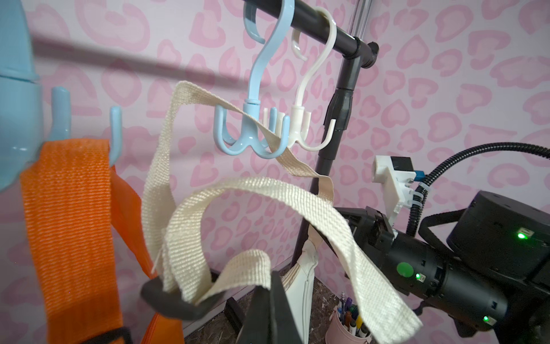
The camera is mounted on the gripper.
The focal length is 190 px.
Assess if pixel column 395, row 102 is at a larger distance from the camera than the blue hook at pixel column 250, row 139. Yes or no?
Yes
